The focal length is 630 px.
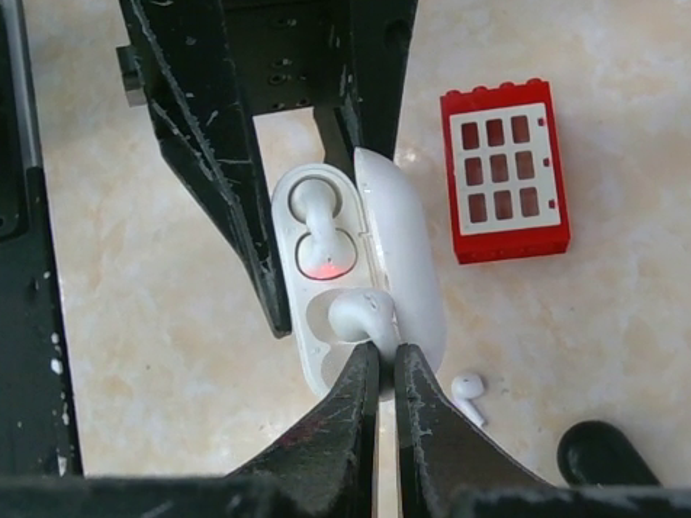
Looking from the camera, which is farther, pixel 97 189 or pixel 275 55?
pixel 97 189

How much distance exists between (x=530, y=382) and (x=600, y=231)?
0.320ft

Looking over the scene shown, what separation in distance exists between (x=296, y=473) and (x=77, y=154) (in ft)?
1.437

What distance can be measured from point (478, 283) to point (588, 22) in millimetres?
184

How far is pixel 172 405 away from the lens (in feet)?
1.310

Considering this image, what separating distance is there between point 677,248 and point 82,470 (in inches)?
15.14

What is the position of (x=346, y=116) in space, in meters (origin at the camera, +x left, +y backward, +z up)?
(-0.001, -0.183, 0.041)

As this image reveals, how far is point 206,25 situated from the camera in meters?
0.150

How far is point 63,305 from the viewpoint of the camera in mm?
436

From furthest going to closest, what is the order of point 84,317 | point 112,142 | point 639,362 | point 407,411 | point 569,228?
point 112,142 → point 84,317 → point 569,228 → point 639,362 → point 407,411

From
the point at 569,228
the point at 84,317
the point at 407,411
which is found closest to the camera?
the point at 407,411

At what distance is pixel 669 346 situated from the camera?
33.1 cm

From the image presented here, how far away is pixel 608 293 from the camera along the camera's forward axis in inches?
13.63

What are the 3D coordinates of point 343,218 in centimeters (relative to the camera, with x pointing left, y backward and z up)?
(0.0, -16.7, 1.1)

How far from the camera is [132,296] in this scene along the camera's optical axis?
425 mm

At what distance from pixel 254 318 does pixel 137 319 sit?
0.081 m

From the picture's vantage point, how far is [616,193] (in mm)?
358

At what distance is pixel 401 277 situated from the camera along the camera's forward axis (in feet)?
0.514

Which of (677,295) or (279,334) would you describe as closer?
(279,334)

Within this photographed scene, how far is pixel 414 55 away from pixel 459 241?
14.4 cm

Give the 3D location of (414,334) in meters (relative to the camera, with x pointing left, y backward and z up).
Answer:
(-0.017, -0.155, -0.019)

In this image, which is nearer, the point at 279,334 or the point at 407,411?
the point at 407,411

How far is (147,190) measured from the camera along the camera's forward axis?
441 millimetres
